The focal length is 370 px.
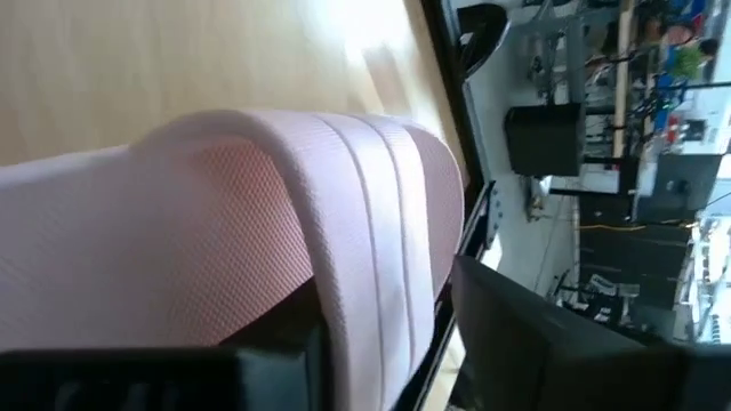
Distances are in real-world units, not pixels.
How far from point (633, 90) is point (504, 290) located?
12.401ft

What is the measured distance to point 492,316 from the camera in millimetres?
78

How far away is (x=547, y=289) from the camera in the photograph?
426.5 cm

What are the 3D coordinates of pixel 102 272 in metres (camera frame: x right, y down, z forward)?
(-0.085, 0.020, 0.114)

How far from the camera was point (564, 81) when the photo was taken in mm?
3083

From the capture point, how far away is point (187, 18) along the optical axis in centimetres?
16.0

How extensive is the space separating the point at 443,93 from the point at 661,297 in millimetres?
4678

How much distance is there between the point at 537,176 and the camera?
3284 mm

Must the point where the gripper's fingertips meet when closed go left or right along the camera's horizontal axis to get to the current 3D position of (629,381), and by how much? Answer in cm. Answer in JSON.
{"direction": "right", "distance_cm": 2.0}

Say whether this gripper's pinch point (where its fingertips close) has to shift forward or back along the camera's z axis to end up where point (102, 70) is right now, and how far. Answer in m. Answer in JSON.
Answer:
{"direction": "forward", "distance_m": 0.029}

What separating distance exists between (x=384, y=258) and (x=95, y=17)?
142 mm

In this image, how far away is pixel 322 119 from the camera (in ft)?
0.295

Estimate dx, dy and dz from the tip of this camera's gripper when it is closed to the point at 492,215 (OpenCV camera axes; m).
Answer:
(0.139, -0.010, 0.351)

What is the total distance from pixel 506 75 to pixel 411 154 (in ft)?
10.300

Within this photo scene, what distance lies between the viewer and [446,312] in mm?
359

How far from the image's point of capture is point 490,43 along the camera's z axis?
34.3cm

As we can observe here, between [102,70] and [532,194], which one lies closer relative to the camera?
[102,70]

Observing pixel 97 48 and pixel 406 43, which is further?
pixel 406 43

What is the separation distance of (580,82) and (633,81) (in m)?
0.443

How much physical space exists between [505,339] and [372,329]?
0.095 feet

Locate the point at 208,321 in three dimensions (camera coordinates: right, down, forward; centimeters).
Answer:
(-5.3, 3.7, 11.8)

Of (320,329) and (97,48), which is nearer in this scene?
(320,329)

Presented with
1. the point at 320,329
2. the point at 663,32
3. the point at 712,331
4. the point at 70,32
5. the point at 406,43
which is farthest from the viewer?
the point at 712,331

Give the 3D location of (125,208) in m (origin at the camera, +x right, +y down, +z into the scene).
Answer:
(-0.078, 0.000, 0.115)

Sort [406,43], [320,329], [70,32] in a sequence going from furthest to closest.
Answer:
[406,43], [70,32], [320,329]

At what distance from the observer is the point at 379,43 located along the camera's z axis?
278 mm

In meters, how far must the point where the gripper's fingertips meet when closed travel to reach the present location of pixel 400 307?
0.015
